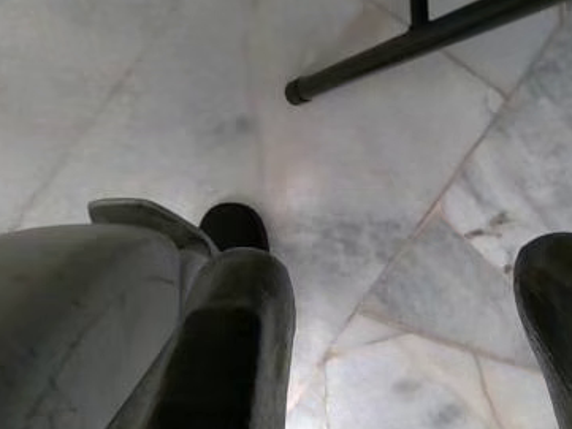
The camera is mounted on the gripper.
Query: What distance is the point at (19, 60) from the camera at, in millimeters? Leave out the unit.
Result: 637
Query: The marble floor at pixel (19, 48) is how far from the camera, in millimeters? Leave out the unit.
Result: 636
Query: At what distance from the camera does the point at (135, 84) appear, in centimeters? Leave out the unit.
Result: 63.2
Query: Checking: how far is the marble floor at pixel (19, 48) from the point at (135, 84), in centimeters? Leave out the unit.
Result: 11.5
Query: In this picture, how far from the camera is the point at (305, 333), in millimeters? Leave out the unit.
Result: 638
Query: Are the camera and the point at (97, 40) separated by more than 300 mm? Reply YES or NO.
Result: YES.
